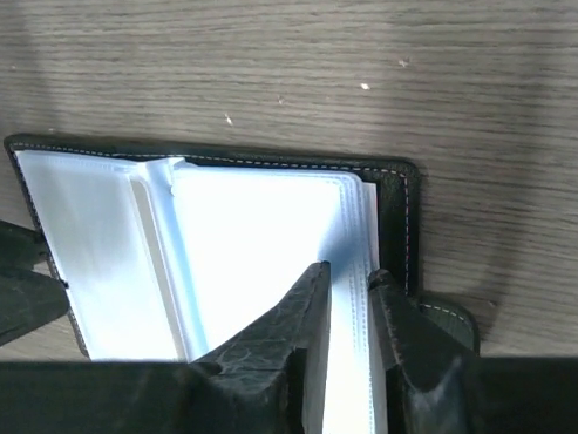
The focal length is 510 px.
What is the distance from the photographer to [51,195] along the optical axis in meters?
0.196

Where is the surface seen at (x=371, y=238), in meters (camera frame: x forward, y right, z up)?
(0.140, 0.023, -0.006)

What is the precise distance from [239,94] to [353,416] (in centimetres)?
11.3

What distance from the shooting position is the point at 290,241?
0.502 feet

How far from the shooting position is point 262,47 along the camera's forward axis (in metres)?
0.138

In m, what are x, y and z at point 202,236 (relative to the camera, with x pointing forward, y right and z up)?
(0.168, -0.027, -0.006)

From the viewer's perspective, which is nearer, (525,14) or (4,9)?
(525,14)

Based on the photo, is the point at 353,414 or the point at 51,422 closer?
the point at 51,422

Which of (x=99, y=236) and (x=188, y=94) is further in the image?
(x=99, y=236)

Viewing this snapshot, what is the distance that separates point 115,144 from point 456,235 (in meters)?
0.117

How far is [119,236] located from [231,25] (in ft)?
0.283

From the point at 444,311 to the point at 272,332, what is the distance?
0.067m

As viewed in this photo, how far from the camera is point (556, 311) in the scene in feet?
0.419

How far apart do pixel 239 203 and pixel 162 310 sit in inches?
2.39

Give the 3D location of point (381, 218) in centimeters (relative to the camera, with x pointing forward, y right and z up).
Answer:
(13.8, 2.6, 0.0)

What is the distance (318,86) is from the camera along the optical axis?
13.5 centimetres

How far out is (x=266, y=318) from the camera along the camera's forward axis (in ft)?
0.341

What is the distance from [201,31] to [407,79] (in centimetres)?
6.1

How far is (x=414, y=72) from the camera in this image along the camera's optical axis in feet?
0.397

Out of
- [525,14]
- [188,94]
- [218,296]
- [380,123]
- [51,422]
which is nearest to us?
[51,422]

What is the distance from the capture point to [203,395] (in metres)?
0.041

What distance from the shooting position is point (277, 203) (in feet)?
0.490

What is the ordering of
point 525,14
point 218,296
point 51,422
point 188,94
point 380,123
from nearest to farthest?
point 51,422 < point 525,14 < point 380,123 < point 188,94 < point 218,296
